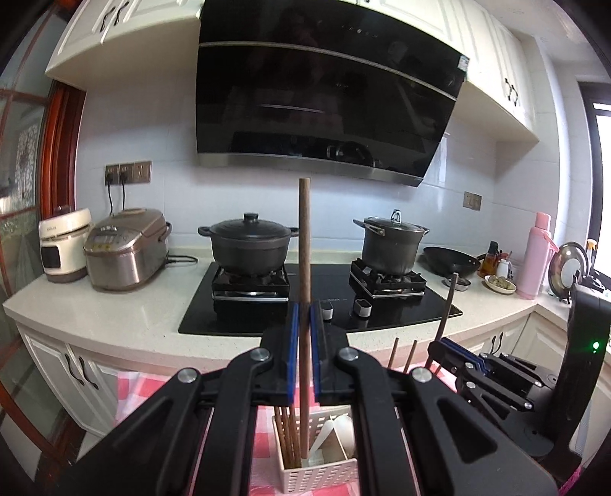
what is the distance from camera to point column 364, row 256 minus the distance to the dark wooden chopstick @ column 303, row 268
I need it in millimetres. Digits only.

642

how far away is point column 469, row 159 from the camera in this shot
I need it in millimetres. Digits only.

1033

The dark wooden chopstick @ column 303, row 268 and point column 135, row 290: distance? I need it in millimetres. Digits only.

689

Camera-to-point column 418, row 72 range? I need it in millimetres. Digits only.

548

